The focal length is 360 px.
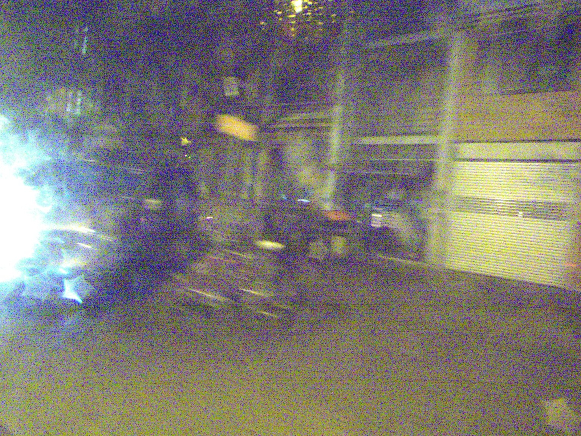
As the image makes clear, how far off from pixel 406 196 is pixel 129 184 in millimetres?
9362

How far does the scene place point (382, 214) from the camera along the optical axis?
11826 mm

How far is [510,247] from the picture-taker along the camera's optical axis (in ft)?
31.7

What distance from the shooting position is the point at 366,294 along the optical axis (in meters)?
6.76

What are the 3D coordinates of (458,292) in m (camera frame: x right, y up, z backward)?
(3.66, -1.56, -7.56)

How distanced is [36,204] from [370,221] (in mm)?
12086

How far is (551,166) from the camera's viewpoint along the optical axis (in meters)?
9.23

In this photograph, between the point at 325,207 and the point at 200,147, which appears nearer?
the point at 325,207

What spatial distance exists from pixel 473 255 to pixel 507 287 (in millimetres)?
1698

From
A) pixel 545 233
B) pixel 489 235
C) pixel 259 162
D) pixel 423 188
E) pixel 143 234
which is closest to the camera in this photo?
pixel 143 234

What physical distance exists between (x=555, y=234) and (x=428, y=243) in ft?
10.7

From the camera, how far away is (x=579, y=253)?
8.61m

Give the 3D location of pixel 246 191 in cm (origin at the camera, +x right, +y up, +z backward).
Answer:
(-176, 104, -1481)

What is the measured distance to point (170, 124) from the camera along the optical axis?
18759 millimetres

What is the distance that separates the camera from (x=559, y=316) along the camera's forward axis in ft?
20.5

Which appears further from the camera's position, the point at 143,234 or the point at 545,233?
the point at 545,233

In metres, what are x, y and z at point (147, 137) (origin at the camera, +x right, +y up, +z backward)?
(-6.97, 3.79, -18.16)

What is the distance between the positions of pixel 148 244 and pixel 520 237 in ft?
30.8

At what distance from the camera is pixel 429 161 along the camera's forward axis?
1113 centimetres

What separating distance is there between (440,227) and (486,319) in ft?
17.2

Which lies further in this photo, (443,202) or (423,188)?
(423,188)

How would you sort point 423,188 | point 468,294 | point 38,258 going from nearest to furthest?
point 38,258 < point 468,294 < point 423,188

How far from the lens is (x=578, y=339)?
4949 mm
